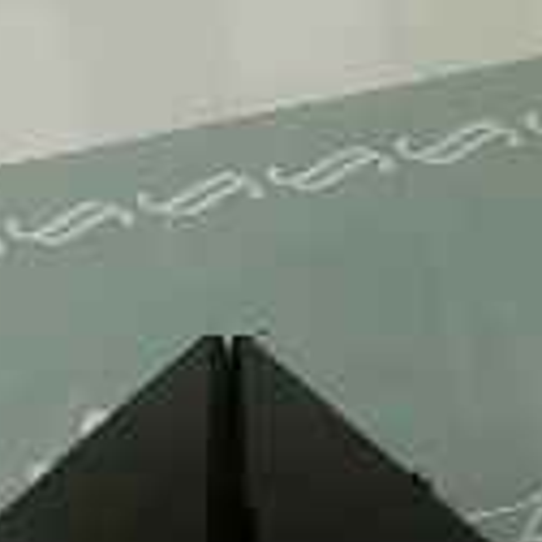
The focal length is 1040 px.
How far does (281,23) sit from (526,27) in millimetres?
65

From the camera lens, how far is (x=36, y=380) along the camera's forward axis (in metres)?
0.293

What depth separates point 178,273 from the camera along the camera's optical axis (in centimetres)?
28.6

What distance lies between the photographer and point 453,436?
12.21 inches

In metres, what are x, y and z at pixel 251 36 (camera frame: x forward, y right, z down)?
(0.267, -0.005, -0.061)

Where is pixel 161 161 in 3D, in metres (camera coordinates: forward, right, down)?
(0.276, -0.029, -0.029)

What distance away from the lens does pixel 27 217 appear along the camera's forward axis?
0.278 m

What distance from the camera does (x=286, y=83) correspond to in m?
0.272

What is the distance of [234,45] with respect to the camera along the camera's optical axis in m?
0.267

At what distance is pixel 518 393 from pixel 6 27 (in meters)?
0.178

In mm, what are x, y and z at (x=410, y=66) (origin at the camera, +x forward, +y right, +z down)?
(273, 37, -54)

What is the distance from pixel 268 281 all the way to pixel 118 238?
0.143 feet

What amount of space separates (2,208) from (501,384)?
15.1 centimetres

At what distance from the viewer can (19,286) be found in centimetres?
28.4

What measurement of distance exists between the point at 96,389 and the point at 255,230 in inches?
2.55

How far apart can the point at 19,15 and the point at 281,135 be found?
0.246 feet

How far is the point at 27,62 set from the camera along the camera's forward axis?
26.4cm

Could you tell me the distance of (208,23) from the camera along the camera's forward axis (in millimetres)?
265
